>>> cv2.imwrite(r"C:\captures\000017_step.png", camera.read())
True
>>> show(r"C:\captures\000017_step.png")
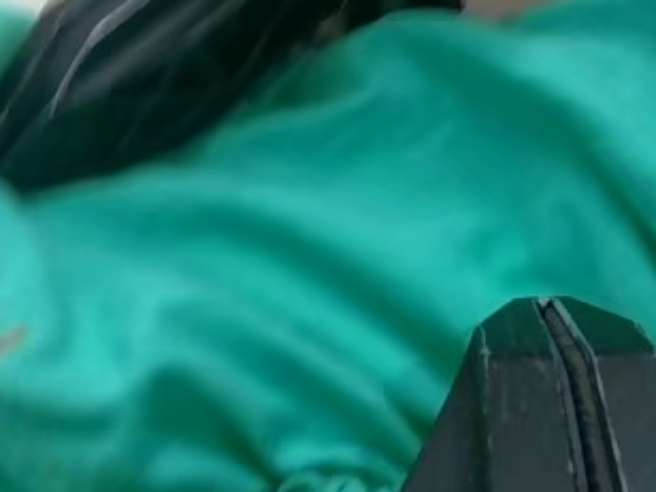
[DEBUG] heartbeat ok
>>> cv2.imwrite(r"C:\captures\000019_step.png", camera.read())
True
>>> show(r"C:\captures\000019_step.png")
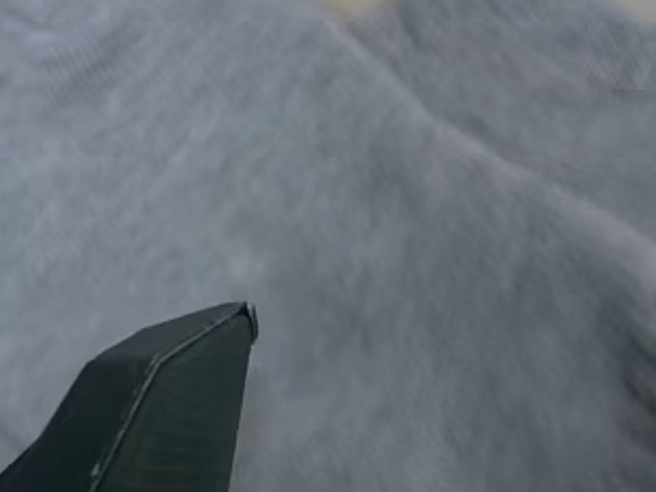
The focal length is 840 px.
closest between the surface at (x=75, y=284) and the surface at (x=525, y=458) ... The surface at (x=525, y=458).
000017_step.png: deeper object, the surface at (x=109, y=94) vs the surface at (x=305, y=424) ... The surface at (x=109, y=94).
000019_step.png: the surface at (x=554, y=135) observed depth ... 12 centimetres.
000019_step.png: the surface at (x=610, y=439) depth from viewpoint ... 9 centimetres.
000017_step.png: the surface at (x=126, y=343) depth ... 9 centimetres.
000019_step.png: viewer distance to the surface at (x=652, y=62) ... 12 centimetres.
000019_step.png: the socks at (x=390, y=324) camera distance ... 11 centimetres.
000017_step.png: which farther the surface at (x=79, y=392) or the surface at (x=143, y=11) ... The surface at (x=143, y=11).
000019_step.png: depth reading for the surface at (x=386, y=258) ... 12 centimetres.
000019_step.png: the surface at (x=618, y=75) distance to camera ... 12 centimetres.
